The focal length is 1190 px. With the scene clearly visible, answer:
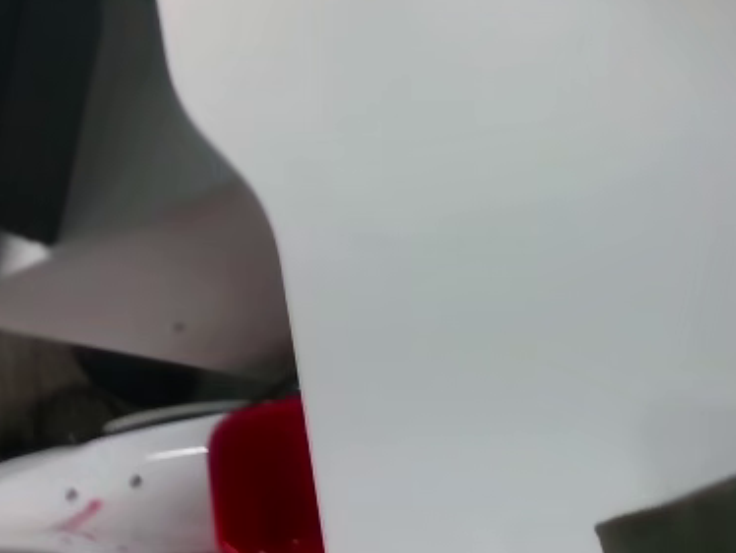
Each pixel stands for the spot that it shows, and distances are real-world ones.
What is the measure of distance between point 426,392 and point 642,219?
6.9 centimetres

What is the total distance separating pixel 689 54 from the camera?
29.3cm

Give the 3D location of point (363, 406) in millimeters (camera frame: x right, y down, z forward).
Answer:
(-1, 34, 309)

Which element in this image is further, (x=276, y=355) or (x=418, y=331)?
(x=276, y=355)

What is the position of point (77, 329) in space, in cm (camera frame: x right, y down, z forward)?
(-17.6, 3.3, 73.7)

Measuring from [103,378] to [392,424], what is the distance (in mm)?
961

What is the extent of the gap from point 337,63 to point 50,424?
1046mm

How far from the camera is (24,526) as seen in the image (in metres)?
0.977

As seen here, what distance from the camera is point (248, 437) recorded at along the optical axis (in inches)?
32.91

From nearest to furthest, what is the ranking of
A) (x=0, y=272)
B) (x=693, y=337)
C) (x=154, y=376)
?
(x=693, y=337) < (x=0, y=272) < (x=154, y=376)

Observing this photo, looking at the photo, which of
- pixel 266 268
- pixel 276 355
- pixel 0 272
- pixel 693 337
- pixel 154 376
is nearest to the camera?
pixel 693 337

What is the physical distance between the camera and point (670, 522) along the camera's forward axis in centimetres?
25.2

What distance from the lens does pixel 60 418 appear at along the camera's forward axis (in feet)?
4.241

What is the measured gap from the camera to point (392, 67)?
32.3 centimetres

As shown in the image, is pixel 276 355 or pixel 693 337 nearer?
pixel 693 337

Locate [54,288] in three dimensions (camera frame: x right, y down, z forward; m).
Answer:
(-0.170, 0.007, 0.659)

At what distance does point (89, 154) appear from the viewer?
2.015 ft

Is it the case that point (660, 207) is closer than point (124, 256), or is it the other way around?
point (660, 207)

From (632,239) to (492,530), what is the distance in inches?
3.13

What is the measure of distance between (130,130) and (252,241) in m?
0.105

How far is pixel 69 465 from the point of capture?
3.210 ft

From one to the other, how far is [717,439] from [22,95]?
382 mm

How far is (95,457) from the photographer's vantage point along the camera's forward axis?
968 millimetres
